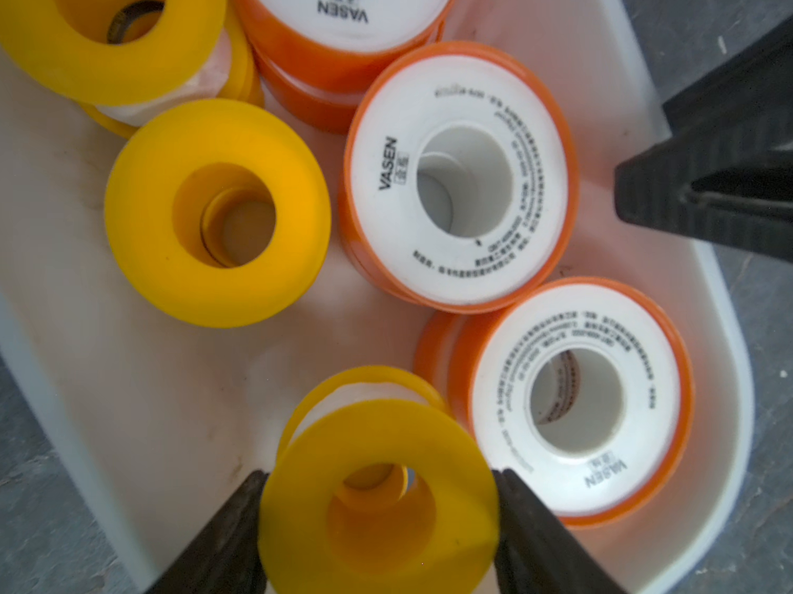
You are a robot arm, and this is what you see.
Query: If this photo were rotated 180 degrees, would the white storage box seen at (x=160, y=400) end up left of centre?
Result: no
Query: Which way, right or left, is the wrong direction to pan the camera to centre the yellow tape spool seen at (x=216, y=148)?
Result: right
